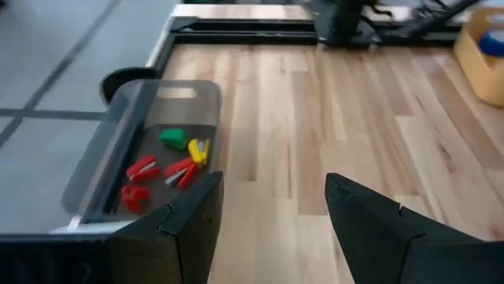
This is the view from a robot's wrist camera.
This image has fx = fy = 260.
How far forward of the tool tip is the grey bin seen at (110,150), along the tool axis? Answer: around 208 millimeters
am i left of the grey bin seen at (110,150)
True or false? Answer: false
